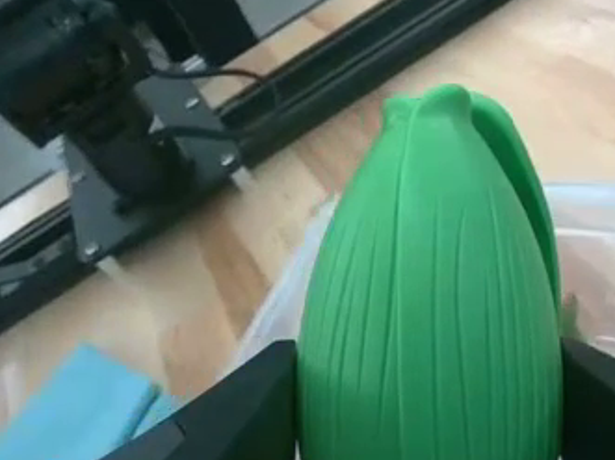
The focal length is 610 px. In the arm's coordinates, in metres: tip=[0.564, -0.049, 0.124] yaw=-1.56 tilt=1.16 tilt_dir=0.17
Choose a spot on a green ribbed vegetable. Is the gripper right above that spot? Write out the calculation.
Green ribbed vegetable: pixel (430, 386)
Where the gripper would land: (426, 360)
Offset right in the picture ≈ 0.005 m
Offset up in the picture ≈ -0.018 m
Picture right, in the arm's axes = (cos(yaw), sin(yaw)) = (cos(-1.56), sin(-1.56)) = (0.011, -1.000)
Picture up, in the arm's axes = (-sin(yaw), cos(yaw)) = (1.000, 0.011)
Move = offset right × picture right + offset up × picture up = 0.005 × (0.011, -1.000) + (-0.018) × (1.000, 0.011) = (-0.018, -0.005) m
Goal = tip + move = (0.564, -0.049) + (-0.018, -0.005) = (0.546, -0.054) m
Length of the move = √((-0.018)² + (-0.005)²) = 0.019 m
Lined up (within 0.02 m)? 0.019 < 0.02, so yes
